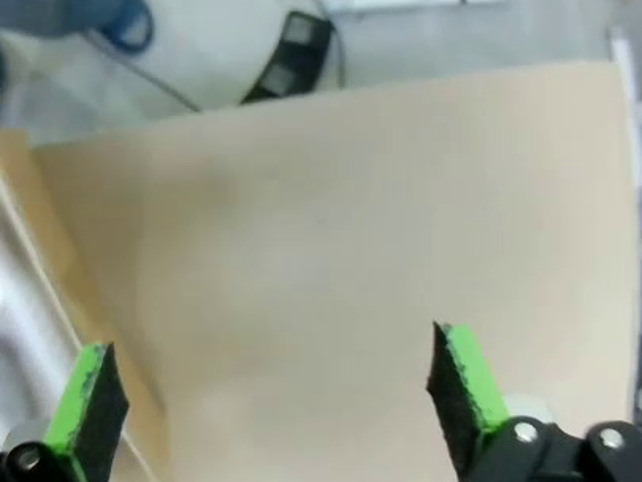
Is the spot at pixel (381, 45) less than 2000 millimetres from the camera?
yes

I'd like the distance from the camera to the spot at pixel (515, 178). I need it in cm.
41 centimetres

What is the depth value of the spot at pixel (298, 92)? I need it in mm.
1154 millimetres

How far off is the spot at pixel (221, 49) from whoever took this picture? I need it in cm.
114 centimetres

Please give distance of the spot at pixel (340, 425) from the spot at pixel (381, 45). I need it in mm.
1036 millimetres

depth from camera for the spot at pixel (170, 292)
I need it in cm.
36 centimetres

